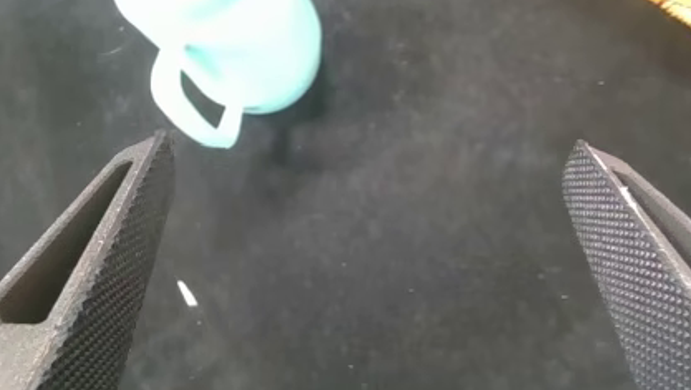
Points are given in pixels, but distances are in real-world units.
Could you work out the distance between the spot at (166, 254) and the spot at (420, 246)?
13.5 cm
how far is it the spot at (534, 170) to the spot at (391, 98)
8.0 cm
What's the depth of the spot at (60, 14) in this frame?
35.4 cm
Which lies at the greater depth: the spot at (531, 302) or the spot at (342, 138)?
the spot at (342, 138)
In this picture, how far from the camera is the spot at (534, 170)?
25.7 cm
